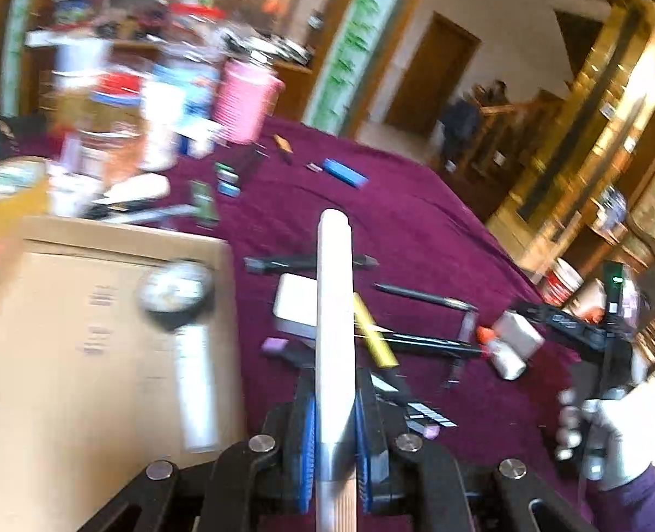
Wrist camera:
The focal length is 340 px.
Q1. Range to the spot at pixel [441, 464]?
A1. The depth is 0.07m.

Q2. Which one is farther, camera-wise: the spot at pixel [435, 167] or the spot at pixel [341, 75]?
A2. The spot at pixel [435, 167] is further.

Q3. In this image, which is closer: the spot at pixel [540, 428] or the spot at pixel [523, 245]?
A3. the spot at pixel [540, 428]

Q4. is the spot at pixel [70, 122] nearer to camera compared to the spot at pixel [380, 75]
A4. yes

Q5. How distant is the spot at pixel [380, 75] from the spot at pixel [540, 428]?
A5. ~1.34m

Q6. If you stretched a string from the spot at pixel [435, 167] straight to the spot at pixel [341, 75], how long would it be?
A6. roughly 2.35m

Q7. Please compute the straight-line distance between the spot at pixel [70, 122] and the spot at pixel [523, 245].
A7. Looks like 2.40m.

